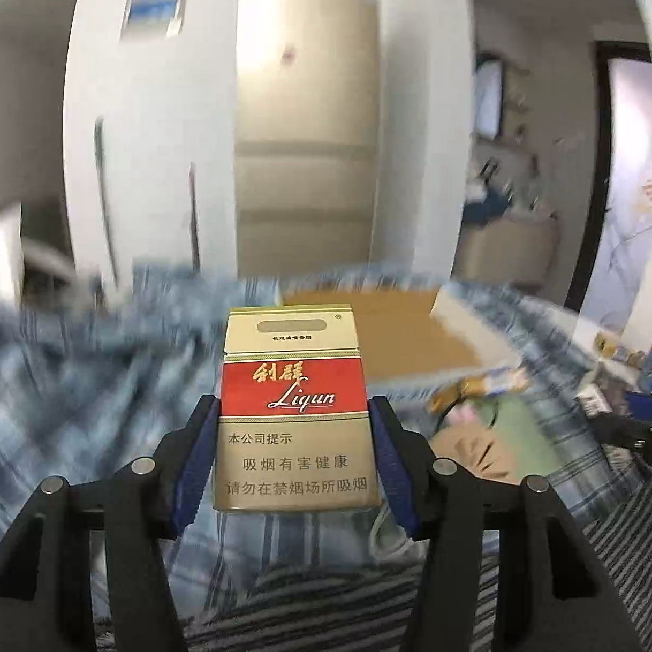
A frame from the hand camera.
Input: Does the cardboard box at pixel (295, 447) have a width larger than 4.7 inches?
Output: no
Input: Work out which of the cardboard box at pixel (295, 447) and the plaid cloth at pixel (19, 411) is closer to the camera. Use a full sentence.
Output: Checking the cardboard box at pixel (295, 447) against the plaid cloth at pixel (19, 411), the one with less depth is the cardboard box.
